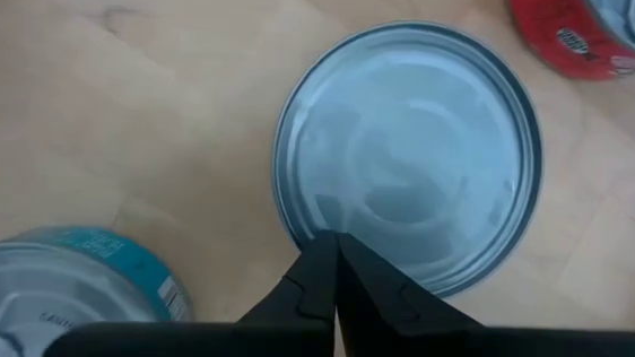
true distance the red-sided tin at column 584, row 23 to the point at column 411, row 125:
2.7 in
Euclidean distance the point at column 386, row 313 to the plain silver-topped round tin at column 409, row 186:
2.7 in
the plain silver-topped round tin at column 409, row 186 distance from lens:
5.0 in
the red-sided tin at column 584, row 23 compared to the point at column 386, row 313, nearer:
The point at column 386, row 313
closer to camera (the point at column 332, row 267 vs the point at column 128, row 59):
The point at column 332, row 267
